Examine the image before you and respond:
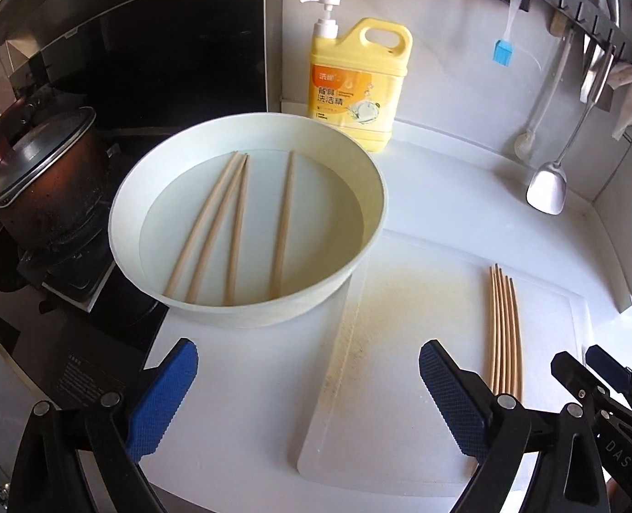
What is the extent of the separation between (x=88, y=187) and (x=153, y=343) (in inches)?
7.71

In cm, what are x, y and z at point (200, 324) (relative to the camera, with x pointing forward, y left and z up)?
(25.3, 11.3, -6.6)

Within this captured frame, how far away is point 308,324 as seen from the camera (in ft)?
0.85

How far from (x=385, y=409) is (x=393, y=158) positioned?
1.231ft

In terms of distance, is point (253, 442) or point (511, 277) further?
point (511, 277)

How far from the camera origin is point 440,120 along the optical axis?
430mm

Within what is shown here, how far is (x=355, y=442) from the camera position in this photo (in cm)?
19.2

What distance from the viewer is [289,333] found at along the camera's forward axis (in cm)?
25.3

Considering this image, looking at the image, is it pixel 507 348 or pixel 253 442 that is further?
pixel 507 348

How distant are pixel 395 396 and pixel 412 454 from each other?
0.187 ft

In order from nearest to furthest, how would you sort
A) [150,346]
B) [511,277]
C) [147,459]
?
[147,459] < [150,346] < [511,277]

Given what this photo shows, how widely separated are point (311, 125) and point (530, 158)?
0.43m

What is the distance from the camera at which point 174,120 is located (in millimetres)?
444

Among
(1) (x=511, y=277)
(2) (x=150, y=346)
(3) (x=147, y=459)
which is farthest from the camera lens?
(1) (x=511, y=277)

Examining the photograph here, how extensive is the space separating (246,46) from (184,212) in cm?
26.5

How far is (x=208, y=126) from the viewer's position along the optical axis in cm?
33.0

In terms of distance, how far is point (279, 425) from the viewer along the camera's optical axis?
8.00 inches

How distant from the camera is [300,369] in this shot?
23.4 centimetres

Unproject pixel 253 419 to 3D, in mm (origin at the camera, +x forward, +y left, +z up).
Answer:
(205, 52, -138)

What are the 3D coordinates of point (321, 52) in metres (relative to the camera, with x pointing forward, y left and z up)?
(0.308, -0.010, 0.278)

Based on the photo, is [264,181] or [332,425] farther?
[264,181]

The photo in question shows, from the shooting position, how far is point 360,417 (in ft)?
0.67

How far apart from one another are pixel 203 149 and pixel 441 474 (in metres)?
0.47
